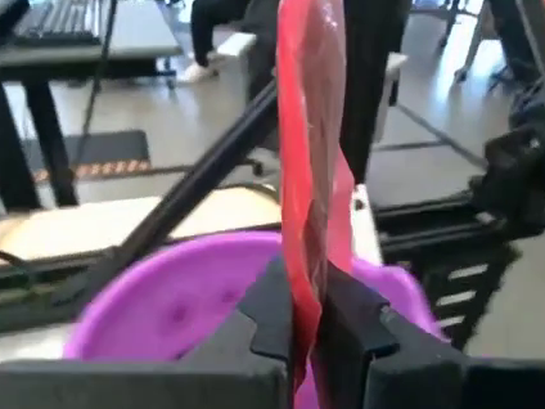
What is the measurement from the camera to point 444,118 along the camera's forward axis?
9.364ft

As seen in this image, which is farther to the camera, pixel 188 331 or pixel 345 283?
pixel 188 331

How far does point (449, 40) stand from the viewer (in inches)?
150.72

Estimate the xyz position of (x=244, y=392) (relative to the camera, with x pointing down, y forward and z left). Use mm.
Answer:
(16, 35, 2)

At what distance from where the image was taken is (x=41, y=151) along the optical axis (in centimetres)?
129.2

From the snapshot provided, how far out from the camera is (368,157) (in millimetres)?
358

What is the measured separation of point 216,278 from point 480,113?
3182 millimetres

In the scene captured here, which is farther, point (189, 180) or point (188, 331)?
point (189, 180)

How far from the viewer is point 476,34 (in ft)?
11.086

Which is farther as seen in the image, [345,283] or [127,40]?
[127,40]

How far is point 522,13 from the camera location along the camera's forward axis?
1.420 ft

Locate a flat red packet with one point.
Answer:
[303, 166]

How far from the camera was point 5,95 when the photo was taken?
783 mm

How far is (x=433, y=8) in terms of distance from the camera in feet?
12.445

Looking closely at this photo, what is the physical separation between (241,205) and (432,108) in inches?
111.91

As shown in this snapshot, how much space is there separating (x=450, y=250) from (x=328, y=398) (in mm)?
411

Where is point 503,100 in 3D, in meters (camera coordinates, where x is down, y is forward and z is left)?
(-0.778, 3.181, -1.733)

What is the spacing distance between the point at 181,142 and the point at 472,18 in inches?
114.71
